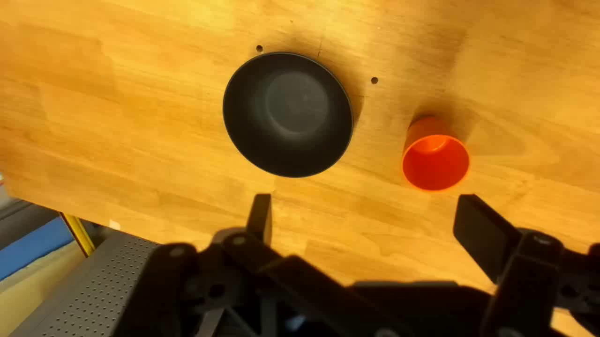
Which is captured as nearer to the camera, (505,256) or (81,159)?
(505,256)

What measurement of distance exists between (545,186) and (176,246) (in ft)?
1.732

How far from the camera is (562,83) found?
0.408m

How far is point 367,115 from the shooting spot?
1.594ft

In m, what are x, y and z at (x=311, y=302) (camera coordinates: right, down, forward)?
(0.002, 0.031, 0.081)

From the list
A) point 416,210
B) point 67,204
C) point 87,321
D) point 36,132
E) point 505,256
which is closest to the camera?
point 505,256

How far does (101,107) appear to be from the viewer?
591 millimetres

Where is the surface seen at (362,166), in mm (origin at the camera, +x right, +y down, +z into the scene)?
(94, -5, 529)

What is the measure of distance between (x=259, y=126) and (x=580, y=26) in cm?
40.3

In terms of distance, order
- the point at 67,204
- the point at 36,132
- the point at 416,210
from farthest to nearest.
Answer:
the point at 67,204 → the point at 36,132 → the point at 416,210

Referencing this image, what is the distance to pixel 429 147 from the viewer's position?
18.87 inches

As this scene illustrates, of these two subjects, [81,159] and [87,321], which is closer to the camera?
[81,159]

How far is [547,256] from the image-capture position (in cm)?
10.6

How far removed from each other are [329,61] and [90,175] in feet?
1.744

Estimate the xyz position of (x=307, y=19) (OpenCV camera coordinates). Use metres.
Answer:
(0.008, -0.192, 0.439)

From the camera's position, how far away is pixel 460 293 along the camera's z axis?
93mm

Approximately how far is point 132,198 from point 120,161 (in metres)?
0.084

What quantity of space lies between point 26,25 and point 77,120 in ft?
0.526

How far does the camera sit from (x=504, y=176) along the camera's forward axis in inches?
19.03

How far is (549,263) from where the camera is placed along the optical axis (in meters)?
0.096

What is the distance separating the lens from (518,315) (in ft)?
0.243

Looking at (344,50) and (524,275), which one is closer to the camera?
(524,275)

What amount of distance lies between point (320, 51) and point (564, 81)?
11.57 inches
